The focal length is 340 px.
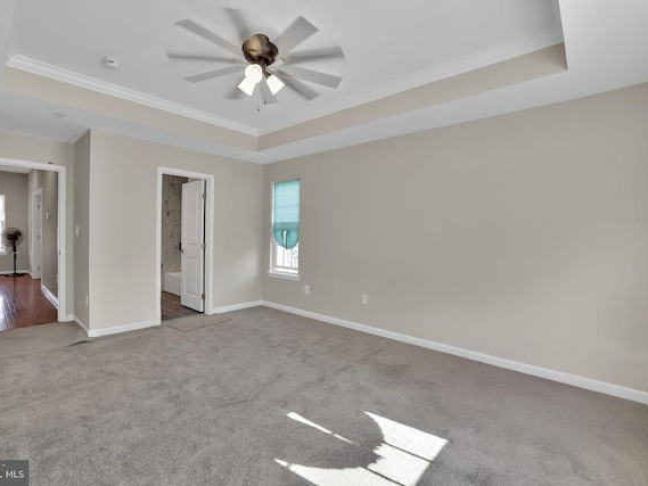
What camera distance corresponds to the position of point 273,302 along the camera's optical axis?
558cm

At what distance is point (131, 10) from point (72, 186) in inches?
124

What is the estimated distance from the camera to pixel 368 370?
3191 mm

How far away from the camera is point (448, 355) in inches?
142

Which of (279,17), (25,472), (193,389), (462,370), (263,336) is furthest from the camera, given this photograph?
(263,336)

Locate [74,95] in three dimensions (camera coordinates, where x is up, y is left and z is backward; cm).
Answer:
(140, 236, -311)

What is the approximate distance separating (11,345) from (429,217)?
476cm

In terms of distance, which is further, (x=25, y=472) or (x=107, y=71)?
(x=107, y=71)

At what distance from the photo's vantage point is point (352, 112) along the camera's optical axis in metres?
3.67

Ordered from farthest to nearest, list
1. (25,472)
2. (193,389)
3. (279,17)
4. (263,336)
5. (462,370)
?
(263,336) → (462,370) → (193,389) → (279,17) → (25,472)

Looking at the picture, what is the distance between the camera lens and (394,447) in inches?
81.5

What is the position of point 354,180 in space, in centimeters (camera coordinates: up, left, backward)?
(84, -41, -452)

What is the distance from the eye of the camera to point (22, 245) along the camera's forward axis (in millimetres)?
8375

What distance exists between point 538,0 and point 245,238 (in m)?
4.52

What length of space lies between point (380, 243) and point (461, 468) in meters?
2.67

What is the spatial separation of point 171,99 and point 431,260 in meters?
3.38

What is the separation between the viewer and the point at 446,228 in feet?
12.2

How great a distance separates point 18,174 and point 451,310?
10.4 meters

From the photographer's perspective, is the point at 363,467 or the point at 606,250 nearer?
the point at 363,467

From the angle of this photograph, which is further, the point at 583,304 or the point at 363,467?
the point at 583,304

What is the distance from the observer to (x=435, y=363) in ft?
11.1

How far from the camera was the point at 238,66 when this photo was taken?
8.34 ft

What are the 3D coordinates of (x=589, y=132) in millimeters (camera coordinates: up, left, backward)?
(929, -2228, -2896)
